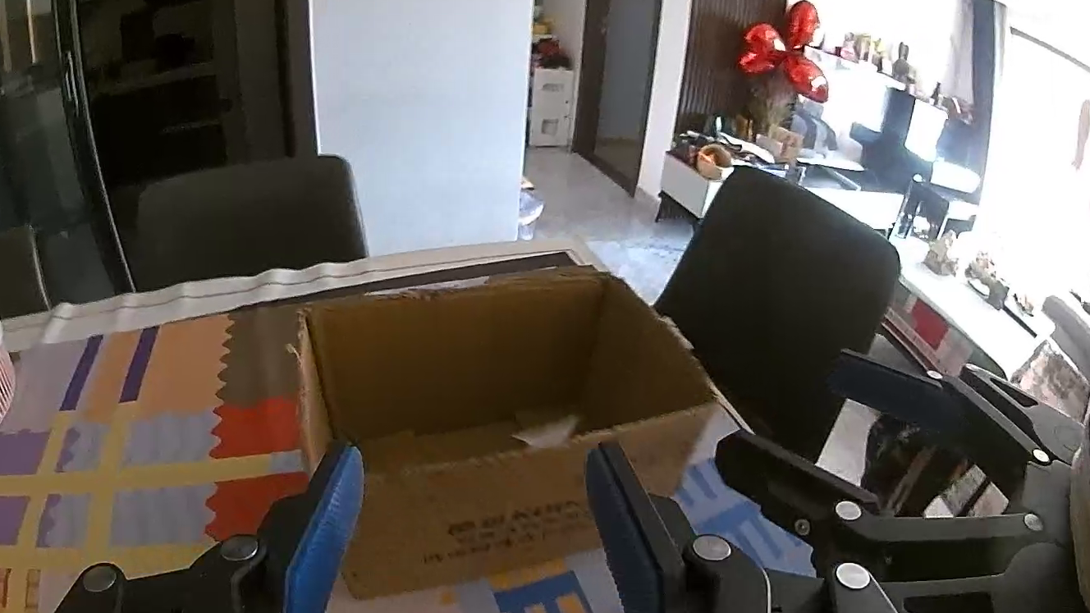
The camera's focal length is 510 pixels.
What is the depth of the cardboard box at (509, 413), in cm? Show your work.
Real span ≈ 20.0 cm
Edges: (488, 283), (534, 564)
Apparent span = √((534 − 488)² + (564 − 283)²) = 285 px
Depth = focal length × real span ÷ apparent span = 510 × 20.0 ÷ 285 = 35.8 cm
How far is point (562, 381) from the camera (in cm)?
42.6
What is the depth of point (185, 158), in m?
2.799
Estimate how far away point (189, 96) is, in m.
2.584
